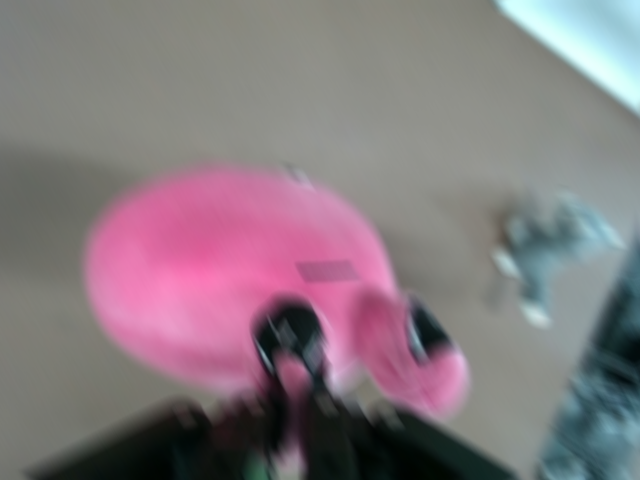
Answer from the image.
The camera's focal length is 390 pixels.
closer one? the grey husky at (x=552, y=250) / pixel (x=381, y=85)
pixel (x=381, y=85)
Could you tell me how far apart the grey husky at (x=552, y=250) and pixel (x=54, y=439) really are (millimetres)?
920
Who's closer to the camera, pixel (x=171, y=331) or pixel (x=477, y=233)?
pixel (x=171, y=331)
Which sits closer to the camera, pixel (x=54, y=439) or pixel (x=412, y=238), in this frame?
pixel (x=54, y=439)
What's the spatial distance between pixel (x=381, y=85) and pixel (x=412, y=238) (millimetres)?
285
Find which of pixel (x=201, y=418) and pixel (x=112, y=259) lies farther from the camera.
pixel (x=112, y=259)
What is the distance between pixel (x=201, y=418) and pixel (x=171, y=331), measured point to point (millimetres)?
68
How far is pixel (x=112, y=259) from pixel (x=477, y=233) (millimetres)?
777
